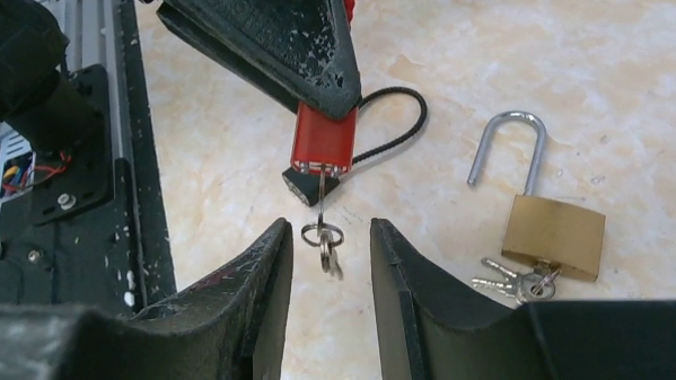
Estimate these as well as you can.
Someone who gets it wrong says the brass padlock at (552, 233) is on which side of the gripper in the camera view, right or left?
left
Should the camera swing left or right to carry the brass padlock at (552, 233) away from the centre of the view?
left
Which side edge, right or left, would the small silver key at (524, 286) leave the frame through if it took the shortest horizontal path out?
right
